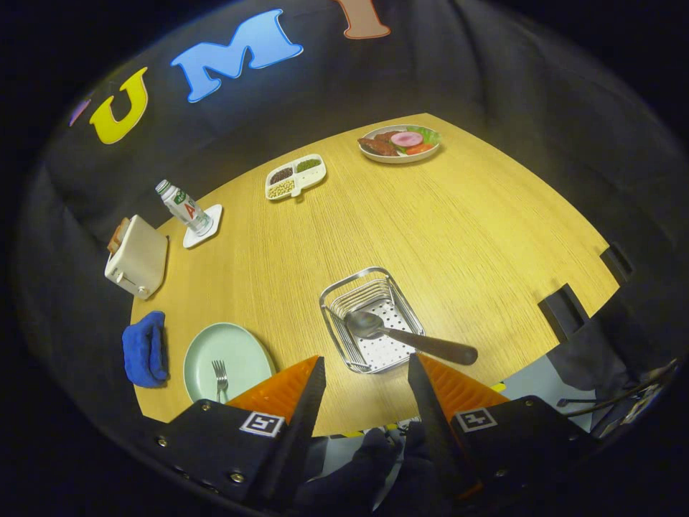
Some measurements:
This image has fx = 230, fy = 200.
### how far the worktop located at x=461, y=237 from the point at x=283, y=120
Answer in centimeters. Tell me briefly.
Looks like 66.2 centimeters.

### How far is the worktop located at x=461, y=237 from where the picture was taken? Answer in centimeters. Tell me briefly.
I'd say 32.0 centimeters.

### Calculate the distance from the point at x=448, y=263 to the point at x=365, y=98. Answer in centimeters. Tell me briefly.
The distance is about 67.7 centimeters.

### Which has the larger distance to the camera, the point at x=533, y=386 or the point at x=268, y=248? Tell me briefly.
The point at x=533, y=386 is further away.

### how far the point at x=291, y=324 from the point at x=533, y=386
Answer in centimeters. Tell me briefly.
Roughly 107.5 centimeters.

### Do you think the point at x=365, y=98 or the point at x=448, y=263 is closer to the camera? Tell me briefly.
The point at x=448, y=263, by the look of it.

